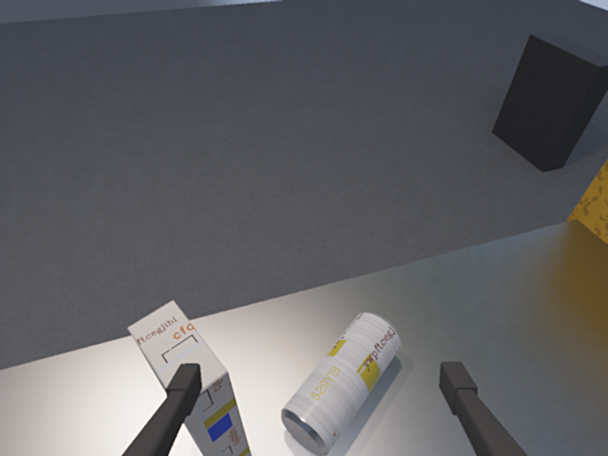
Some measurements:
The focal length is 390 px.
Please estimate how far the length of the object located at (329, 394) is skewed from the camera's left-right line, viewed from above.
About 51°.
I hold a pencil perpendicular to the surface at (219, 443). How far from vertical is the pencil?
About 90°.
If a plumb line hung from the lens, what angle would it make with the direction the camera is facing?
About 45°.
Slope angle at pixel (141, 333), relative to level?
About 0°.
